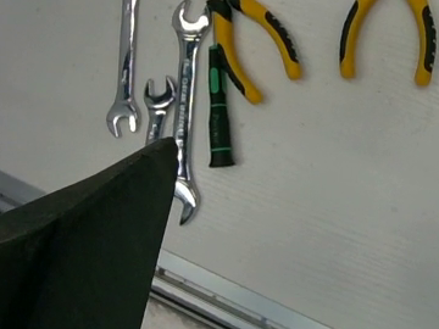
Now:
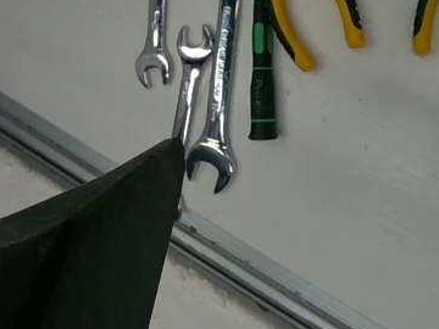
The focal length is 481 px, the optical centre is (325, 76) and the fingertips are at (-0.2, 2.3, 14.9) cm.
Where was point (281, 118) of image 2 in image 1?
[237, 147]
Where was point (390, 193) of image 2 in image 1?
[337, 203]
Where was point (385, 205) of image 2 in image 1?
[334, 215]
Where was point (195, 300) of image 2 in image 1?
out of view
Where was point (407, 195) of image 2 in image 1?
[352, 203]
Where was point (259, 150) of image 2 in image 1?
[218, 178]
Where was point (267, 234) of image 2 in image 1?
[231, 259]
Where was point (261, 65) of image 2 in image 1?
[217, 102]
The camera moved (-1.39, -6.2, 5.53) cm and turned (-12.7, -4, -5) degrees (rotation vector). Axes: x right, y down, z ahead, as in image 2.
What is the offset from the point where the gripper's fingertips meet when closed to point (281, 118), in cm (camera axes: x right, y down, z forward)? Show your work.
In image 1: (237, 147)
Lens distortion: small
With the camera's turn undone = (237, 147) rotated by (12.7, 4, 5) degrees = (271, 33)
Parallax in y = 33 - 118 = -85 px
Pixels from centre = 33 - 76 = -43 px
Depth = (focal length · move down - pixels from centre · move ahead) / parallax = (481 · (-6.2) - (-43) · 5.53) / (-85) = (-2982.2 - (-237.79)) / (-85) = -2744.41 / (-85) = 32.3 cm
Right of the camera = (x - centre x) · depth / focal length = (281 - 325) · 32.3 / 481 = -3.0 cm
Down from the camera = (y - centre y) · depth / focal length = (118 - 76) · 32.3 / 481 = 2.8 cm
From the fingertips = (right, down, depth) - fingertips = (-3.0, 2.8, 32.3) - (-0.2, 2.3, 14.9) = (-2.8, 0.5, 17.4) cm
Would the fingertips close on that exact spot? no
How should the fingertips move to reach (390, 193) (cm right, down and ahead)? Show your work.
In image 1: (337, 203)
Lens distortion: small
With the camera's turn undone = (337, 203) rotated by (12.7, 4, 5) degrees = (364, 96)
Parallax in y = 96 - 193 = -97 px
Pixels from centre = 96 - 76 = 20 px
Depth = (focal length · move down - pixels from centre · move ahead) / parallax = (481 · (-6.2) - 20 · 5.53) / (-97) = (-2982.2 - 110.6) / (-97) = -3092.8 / (-97) = 31.9 cm
Right of the camera = (x - centre x) · depth / focal length = (390 - 325) · 31.9 / 481 = 4.3 cm
Down from the camera = (y - centre y) · depth / focal length = (193 - 76) · 31.9 / 481 = 7.8 cm
From the fingertips = (right, down, depth) - fingertips = (4.3, 7.8, 31.9) - (-0.2, 2.3, 14.9) = (4.5, 5.5, 17.0) cm
Would the fingertips close on that exact spot? no
